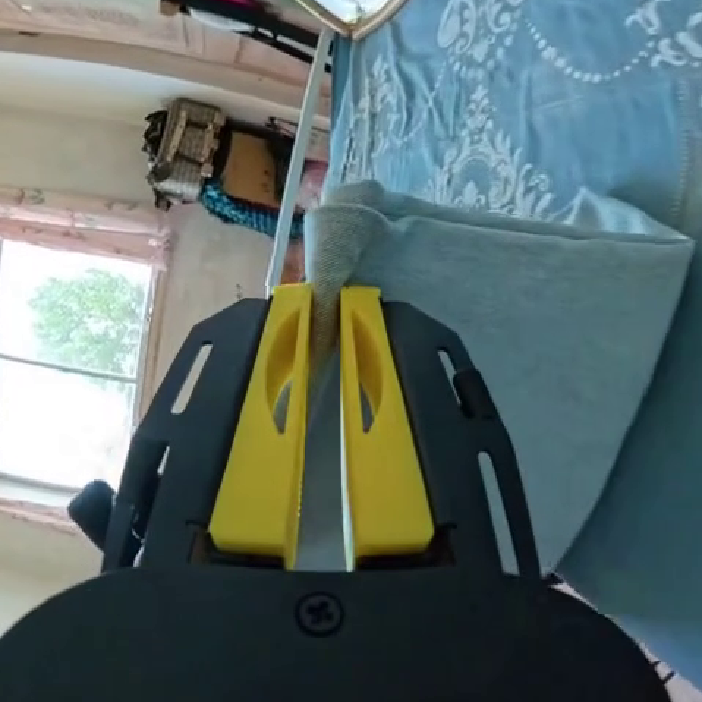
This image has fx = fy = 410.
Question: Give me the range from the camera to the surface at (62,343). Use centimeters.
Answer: 429.2 cm

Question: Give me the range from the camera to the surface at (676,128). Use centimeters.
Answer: 37.3 cm

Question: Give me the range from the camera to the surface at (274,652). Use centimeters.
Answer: 4.6 cm

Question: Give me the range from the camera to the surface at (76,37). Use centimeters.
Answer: 210.9 cm

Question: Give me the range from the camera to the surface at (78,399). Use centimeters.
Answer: 456.5 cm

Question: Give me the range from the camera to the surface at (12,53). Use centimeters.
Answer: 201.6 cm

